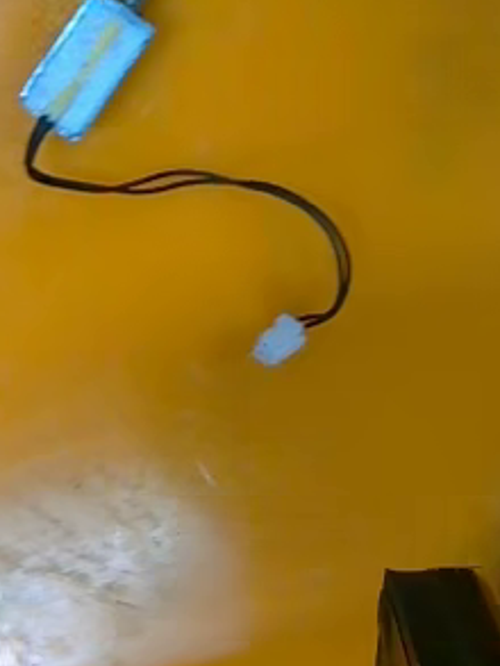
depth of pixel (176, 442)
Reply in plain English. Maybe 16.3cm.
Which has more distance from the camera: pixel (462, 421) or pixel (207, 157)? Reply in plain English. Pixel (462, 421) sits farther back.
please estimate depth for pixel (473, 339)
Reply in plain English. I'd say 16.1cm.
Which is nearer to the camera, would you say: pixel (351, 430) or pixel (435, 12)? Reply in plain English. The closer one is pixel (435, 12).
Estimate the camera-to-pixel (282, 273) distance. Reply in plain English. It's about 15.2cm away.
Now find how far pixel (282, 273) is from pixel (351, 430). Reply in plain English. Best guess: 3.3cm.
